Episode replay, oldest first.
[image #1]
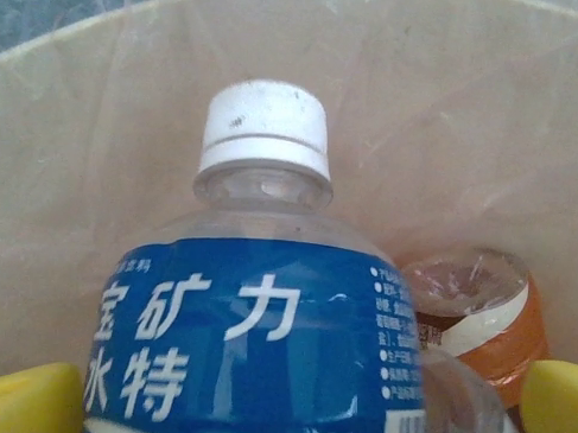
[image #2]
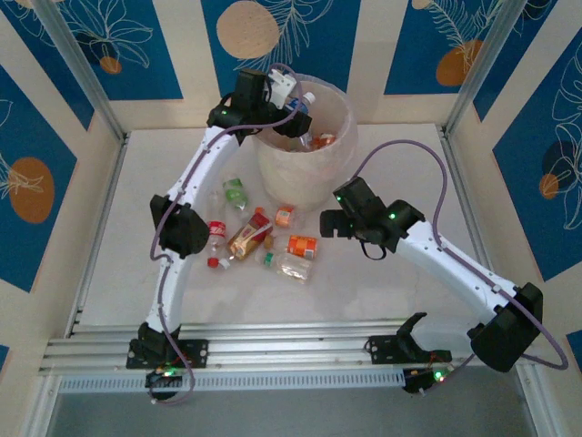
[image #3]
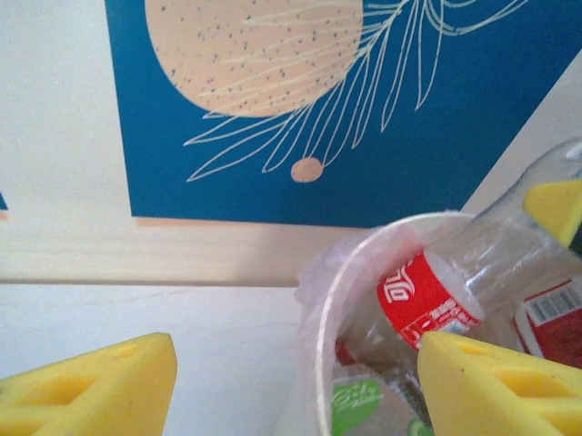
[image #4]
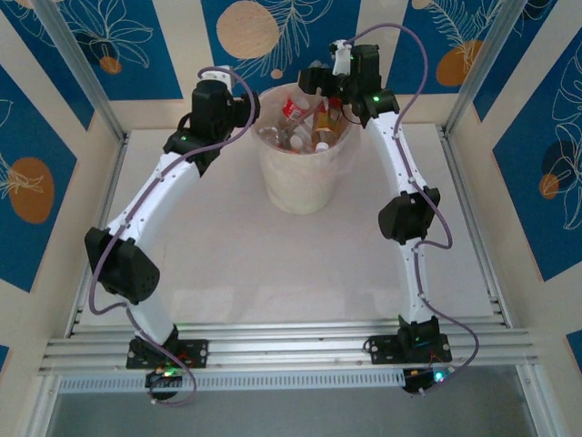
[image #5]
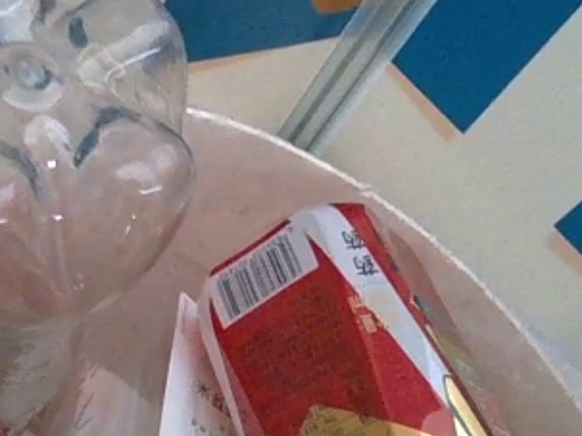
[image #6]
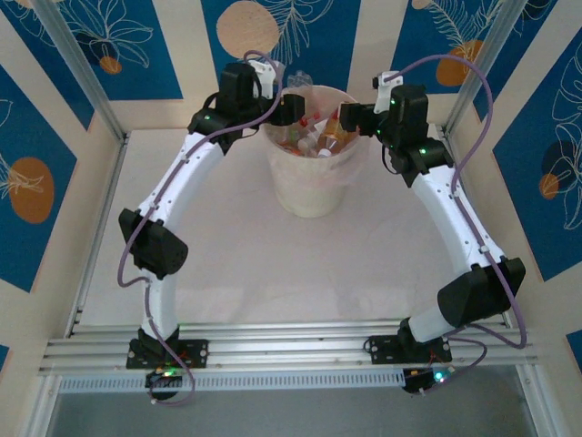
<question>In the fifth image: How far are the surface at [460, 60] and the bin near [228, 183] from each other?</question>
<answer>Approx. 48.9 cm</answer>
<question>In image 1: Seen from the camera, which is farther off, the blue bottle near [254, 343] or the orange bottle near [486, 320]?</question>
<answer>The orange bottle</answer>
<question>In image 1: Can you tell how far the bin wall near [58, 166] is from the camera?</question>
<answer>Approx. 12.3 cm</answer>
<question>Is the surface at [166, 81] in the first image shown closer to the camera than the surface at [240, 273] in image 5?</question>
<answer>Yes</answer>
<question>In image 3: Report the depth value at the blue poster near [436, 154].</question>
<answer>Approx. 40.5 cm</answer>
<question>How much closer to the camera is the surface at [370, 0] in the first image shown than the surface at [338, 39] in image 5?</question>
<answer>58.7 cm</answer>
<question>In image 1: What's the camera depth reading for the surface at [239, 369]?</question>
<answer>Approx. 7.2 cm</answer>
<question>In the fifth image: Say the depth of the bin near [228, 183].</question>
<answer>Approx. 25.3 cm</answer>
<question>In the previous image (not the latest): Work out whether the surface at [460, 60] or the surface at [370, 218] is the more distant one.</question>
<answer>The surface at [460, 60]</answer>
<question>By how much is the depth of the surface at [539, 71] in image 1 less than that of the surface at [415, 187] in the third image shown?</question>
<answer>29.8 cm</answer>
